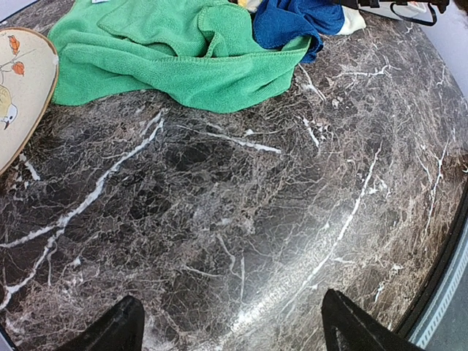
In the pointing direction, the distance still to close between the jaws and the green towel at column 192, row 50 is 0.199 metres.
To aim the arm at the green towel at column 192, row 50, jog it 0.039 metres to the left and 0.109 metres up.
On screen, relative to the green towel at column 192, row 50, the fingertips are lower.
